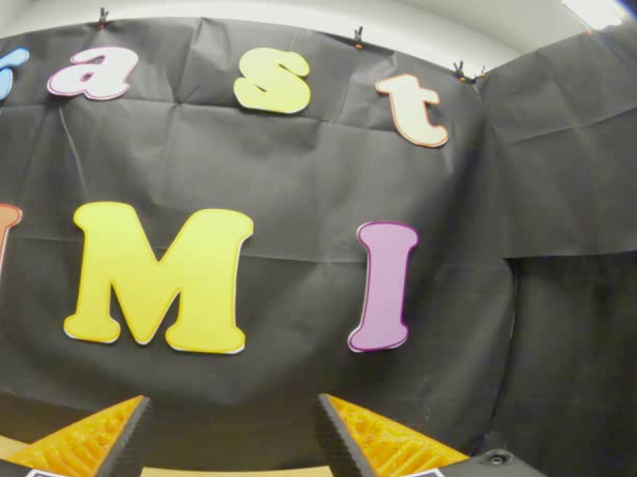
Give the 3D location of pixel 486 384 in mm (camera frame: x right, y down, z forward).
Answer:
(489, 420, 743)

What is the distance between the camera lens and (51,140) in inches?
20.31

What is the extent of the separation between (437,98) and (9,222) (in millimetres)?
1236

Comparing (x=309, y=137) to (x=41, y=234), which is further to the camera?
(x=309, y=137)

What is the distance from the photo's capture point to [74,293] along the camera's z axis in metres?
0.477

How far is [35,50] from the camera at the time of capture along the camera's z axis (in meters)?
0.519

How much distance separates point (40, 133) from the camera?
50.9cm

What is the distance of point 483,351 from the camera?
75.6 cm

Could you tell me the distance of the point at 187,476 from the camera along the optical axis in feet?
1.647

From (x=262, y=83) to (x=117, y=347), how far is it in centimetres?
74.3

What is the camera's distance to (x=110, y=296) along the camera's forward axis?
0.499 m

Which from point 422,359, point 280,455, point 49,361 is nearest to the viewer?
point 49,361

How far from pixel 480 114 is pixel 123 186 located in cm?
115.2

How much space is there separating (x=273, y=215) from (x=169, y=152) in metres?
0.259

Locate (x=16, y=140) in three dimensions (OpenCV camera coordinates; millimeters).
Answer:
(-653, -285, 484)

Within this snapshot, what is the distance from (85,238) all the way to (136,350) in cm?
26.0

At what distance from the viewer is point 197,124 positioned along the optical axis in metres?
0.638

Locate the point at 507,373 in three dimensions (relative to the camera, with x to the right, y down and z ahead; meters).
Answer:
(0.568, 0.398, 0.761)

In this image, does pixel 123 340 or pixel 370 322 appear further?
pixel 370 322

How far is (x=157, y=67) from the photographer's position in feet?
2.097

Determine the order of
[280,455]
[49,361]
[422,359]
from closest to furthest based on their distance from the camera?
[49,361] → [280,455] → [422,359]

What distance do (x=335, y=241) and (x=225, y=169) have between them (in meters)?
0.278

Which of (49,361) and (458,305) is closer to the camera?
(49,361)
